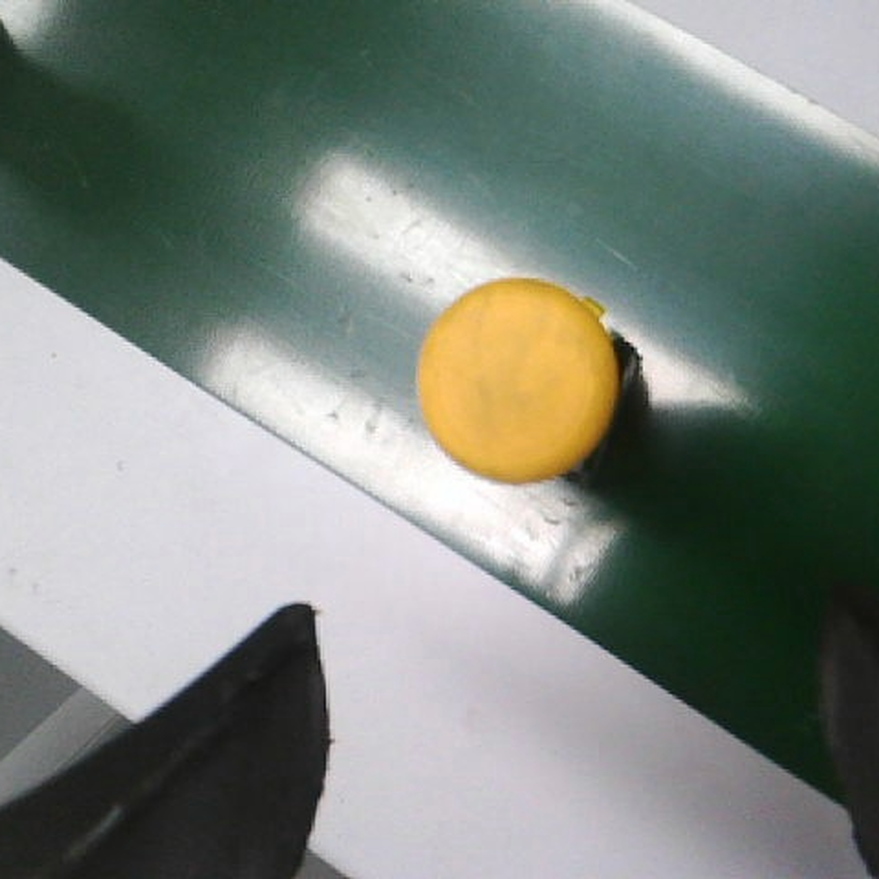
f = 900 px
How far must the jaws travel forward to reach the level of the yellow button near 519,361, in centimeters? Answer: 5.1 cm in the pointing direction.
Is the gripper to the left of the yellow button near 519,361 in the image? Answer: no
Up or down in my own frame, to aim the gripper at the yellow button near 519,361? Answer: Move up.
